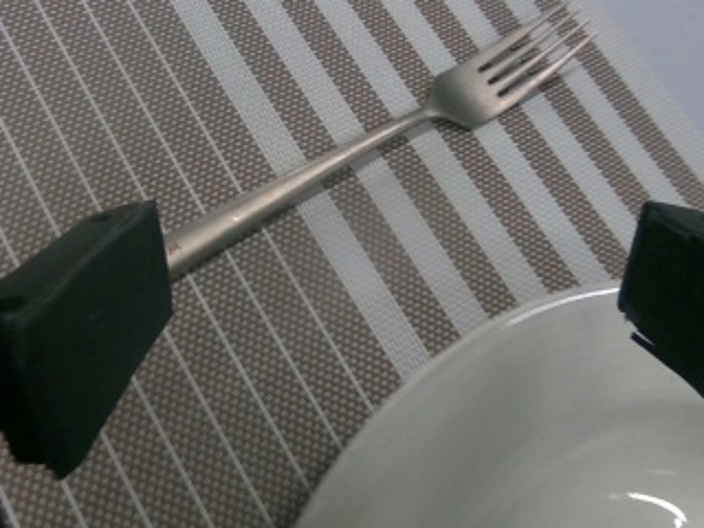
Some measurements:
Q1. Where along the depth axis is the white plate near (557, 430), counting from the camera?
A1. The depth is 11.7 centimeters.

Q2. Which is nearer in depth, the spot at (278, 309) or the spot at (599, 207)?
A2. The spot at (278, 309) is closer to the camera.

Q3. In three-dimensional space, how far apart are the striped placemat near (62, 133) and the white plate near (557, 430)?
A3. The distance is about 16.0 centimeters.

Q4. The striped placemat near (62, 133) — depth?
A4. 14.2 centimeters from the camera.

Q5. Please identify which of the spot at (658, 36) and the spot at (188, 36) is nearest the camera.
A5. It looks like the spot at (188, 36) is nearer.

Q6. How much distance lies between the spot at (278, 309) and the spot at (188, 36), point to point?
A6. 9.5 centimeters

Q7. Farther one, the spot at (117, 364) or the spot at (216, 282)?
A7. I'd go with the spot at (216, 282).

